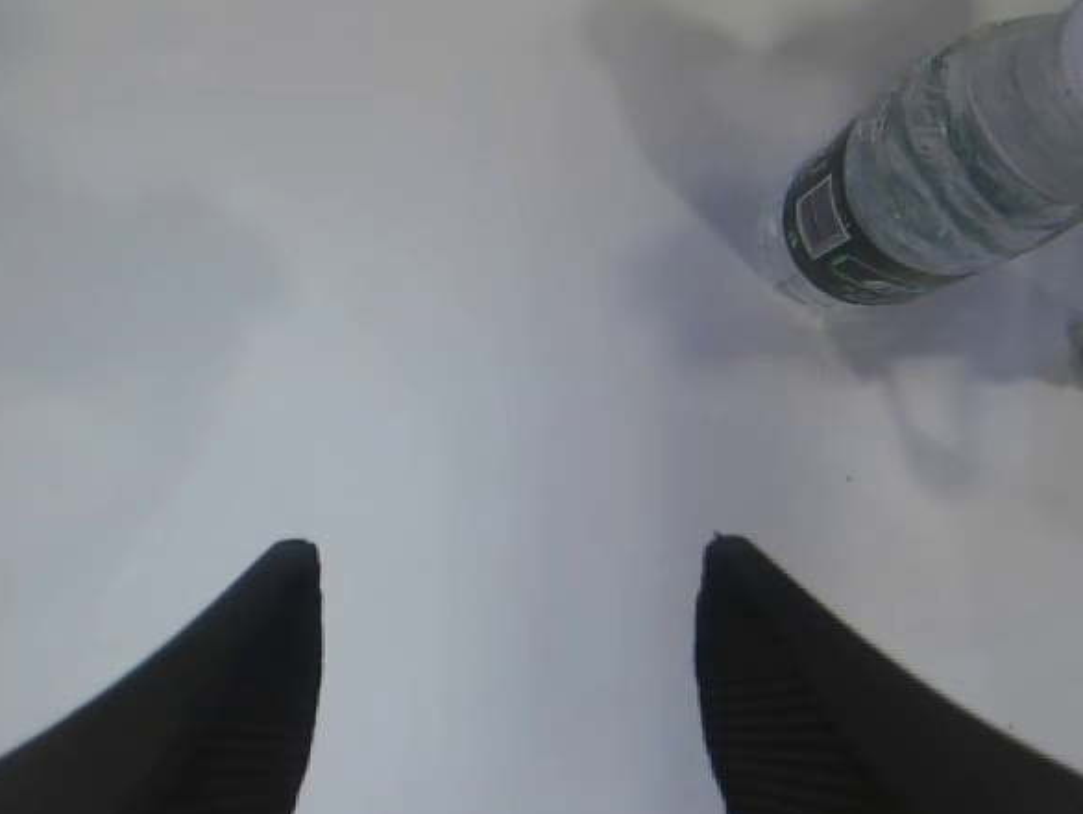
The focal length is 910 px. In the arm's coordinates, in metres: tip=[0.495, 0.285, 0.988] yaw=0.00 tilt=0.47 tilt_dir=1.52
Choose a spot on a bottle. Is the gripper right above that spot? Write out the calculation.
Bottle: pixel (954, 174)
Spot straight below the gripper: (482, 513)
Gap right in the image ≈ 0.114 m
Gap up in the image ≈ 0.092 m
Image right, in the arm's axes = (cos(yaw), sin(yaw)) = (cos(0.00), sin(0.00)) = (1.000, 0.000)
Image up, in the arm's axes = (-sin(yaw), cos(yaw)) = (0.000, 1.000)
Move = gap right × image right + gap up × image up = 0.114 × (1.000, 0.000) + 0.092 × (0.000, 1.000) = (0.114, 0.092) m
Goal = tip + move = (0.495, 0.285) + (0.114, 0.092) = (0.609, 0.377) m
Distance to move = √(0.114² + 0.092²) = 0.146 m
Lined up (within 0.02 m)? 0.146 ≥ 0.02, so no
